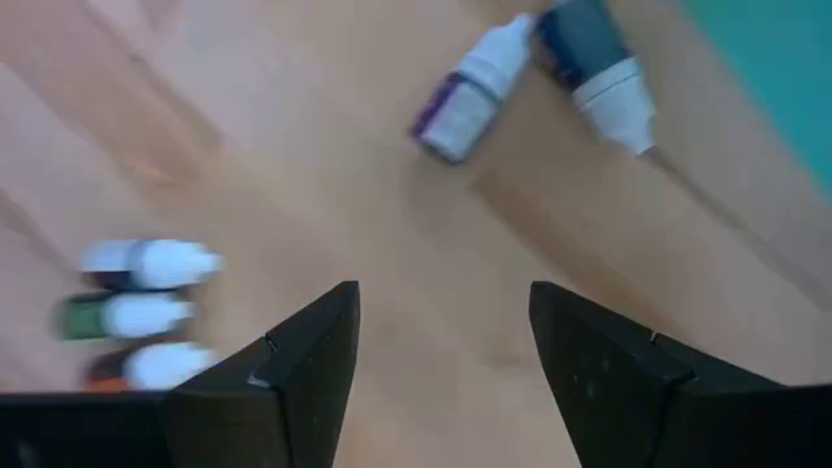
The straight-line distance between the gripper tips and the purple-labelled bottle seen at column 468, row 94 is 2.4in.
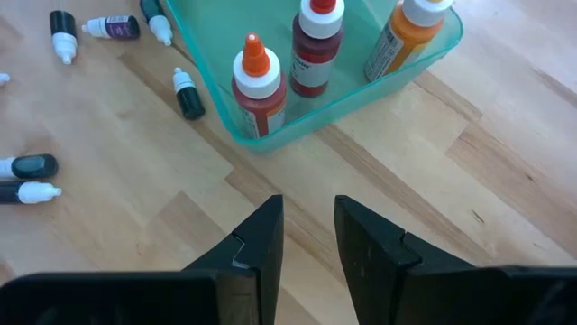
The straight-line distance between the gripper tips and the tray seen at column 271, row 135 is 3.9in.
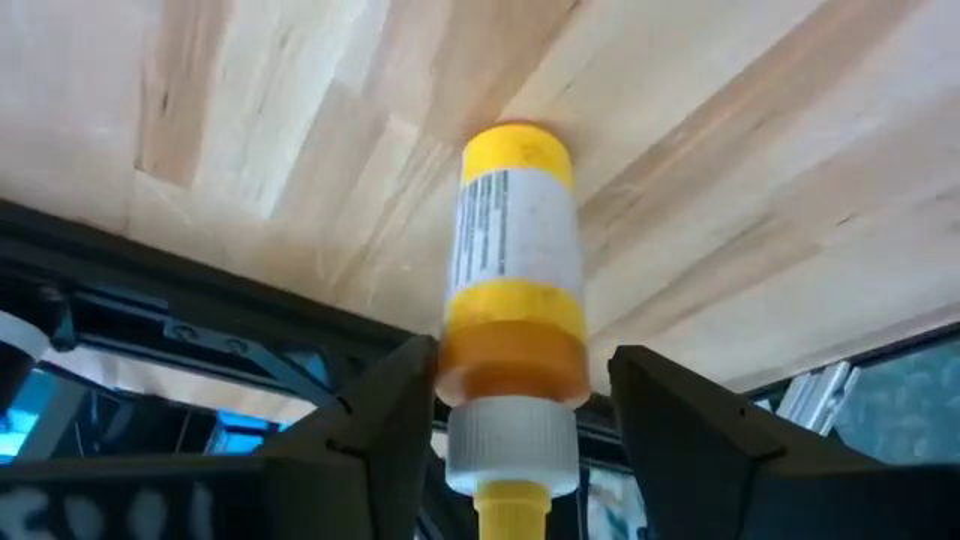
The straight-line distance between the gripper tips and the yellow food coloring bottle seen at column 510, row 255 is 0.9in.
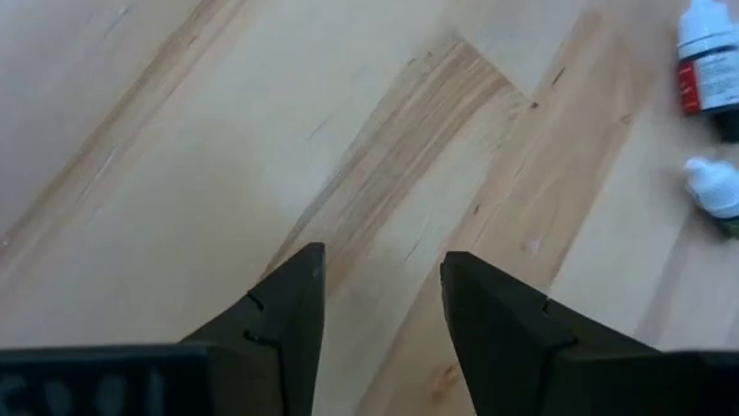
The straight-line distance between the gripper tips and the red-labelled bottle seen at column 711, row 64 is 5.9in.
